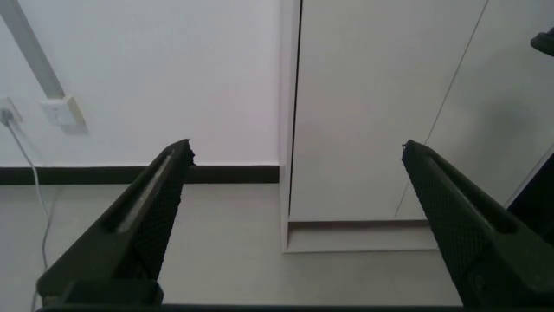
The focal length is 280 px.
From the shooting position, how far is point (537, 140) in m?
0.415

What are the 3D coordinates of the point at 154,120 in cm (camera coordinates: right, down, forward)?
(-25.5, -8.5, 60.8)

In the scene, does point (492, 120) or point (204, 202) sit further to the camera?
point (204, 202)

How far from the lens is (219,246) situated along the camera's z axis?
58.6cm

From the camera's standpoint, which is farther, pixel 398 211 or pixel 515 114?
pixel 398 211

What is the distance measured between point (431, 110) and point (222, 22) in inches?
14.70

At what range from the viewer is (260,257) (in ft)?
1.866

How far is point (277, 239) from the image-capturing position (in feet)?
1.975

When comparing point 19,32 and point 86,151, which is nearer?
point 19,32

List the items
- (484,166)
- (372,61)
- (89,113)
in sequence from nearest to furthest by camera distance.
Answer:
(372,61)
(484,166)
(89,113)

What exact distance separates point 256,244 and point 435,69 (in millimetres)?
446

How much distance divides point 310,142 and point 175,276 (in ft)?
1.217

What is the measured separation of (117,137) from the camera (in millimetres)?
628

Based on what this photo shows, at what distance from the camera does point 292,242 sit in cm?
57.8

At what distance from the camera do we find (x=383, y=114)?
381mm

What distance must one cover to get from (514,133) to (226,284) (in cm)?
53.4

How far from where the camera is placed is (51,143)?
24.81 inches

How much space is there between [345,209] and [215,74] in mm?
356

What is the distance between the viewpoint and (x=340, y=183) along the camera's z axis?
18.02 inches

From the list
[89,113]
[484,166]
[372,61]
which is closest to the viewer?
[372,61]

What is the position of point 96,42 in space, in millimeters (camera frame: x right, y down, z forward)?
(-323, -214, 513)

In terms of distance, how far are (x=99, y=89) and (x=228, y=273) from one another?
0.445 metres

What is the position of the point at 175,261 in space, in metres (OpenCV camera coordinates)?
(-0.195, 0.202, 0.561)
